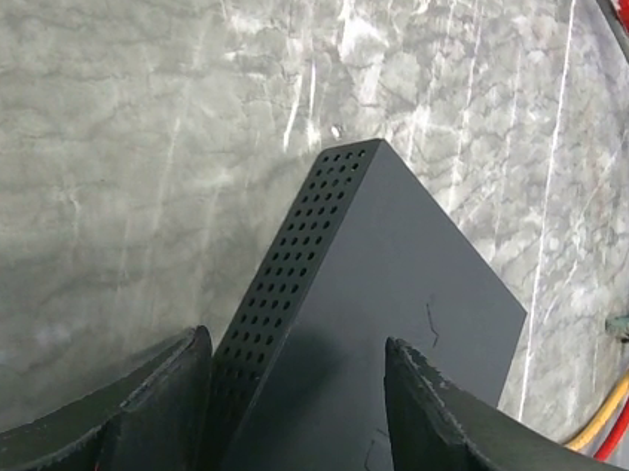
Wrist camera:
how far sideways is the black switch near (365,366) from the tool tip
Right by 19 millimetres.
